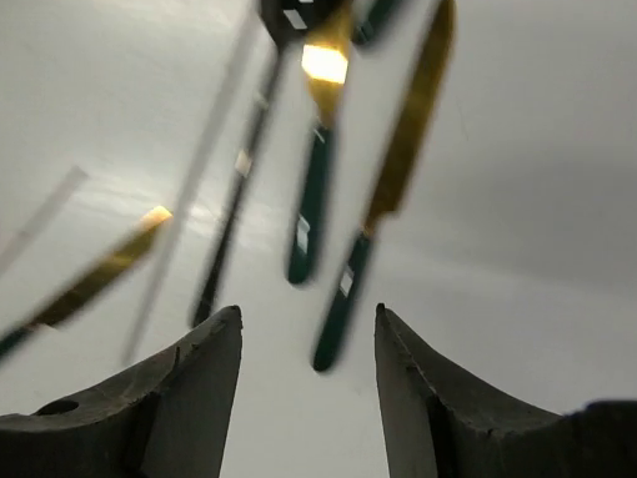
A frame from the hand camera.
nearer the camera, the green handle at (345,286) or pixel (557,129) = pixel (557,129)
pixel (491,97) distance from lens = 21.6 cm
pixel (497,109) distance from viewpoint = 21.7 cm
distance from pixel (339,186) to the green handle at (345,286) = 5.1 cm
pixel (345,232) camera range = 24.1 cm
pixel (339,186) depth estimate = 23.6 cm
